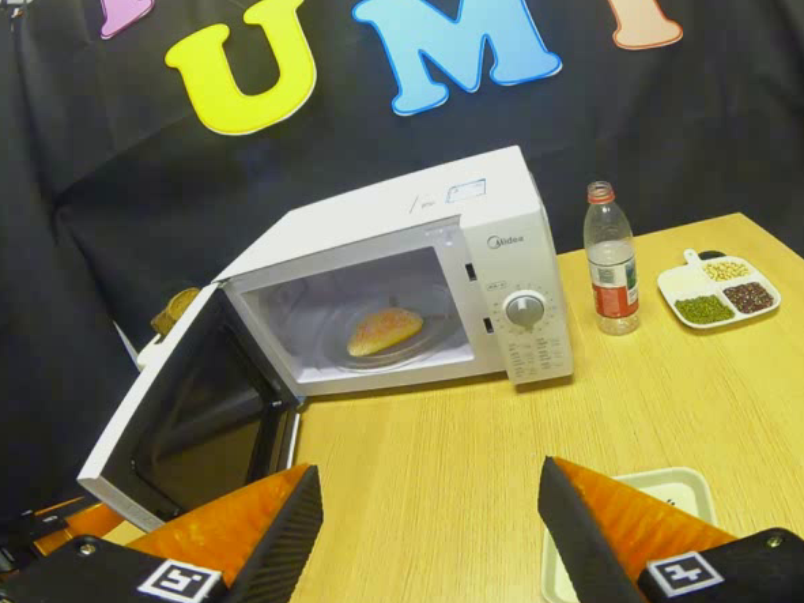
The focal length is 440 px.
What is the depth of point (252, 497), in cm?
11.7
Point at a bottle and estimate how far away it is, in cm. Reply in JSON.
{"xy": [606, 221], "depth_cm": 46.7}
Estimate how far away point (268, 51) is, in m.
0.683
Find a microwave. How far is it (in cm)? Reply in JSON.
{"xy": [430, 244], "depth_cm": 45.8}
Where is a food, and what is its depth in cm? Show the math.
Location: (388, 326)
Edges: (348, 344), (417, 314)
Size in the image = √((417 − 348)² + (344 − 314)²) = 75 px
Actual size ≈ 11.7 cm
Depth = focal length × actual size ÷ size in the image = 440 × 11.7 ÷ 75 = 68.6 cm
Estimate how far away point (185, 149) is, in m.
0.777
